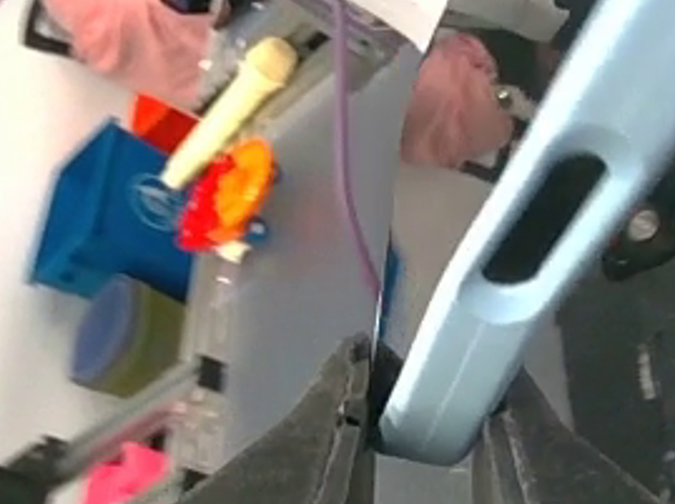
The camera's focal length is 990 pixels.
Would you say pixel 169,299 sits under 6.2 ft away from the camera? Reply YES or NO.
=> NO.
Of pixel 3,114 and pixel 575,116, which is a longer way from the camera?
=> Pixel 3,114.
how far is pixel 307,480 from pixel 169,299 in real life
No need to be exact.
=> 8 ft.
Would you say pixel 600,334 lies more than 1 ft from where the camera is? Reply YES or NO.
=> YES.
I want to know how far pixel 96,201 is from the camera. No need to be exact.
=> 8 ft.
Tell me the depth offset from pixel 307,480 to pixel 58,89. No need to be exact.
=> 9 ft.
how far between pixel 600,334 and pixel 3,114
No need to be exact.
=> 8 ft.
